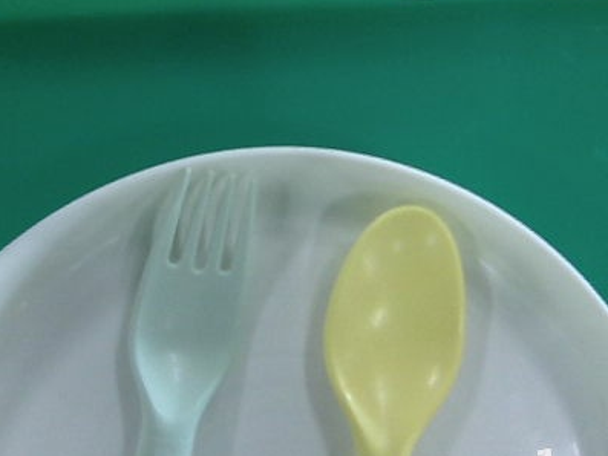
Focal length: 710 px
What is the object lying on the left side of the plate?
It is a pale grey-green fork.

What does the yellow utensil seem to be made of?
It seems to be made of plastic.

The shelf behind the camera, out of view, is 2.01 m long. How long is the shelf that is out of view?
2.01 m

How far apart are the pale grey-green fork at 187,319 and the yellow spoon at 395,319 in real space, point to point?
50mm.

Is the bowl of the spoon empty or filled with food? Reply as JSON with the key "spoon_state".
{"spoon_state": "empty"}

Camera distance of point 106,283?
175mm.

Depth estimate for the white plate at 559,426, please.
180mm.

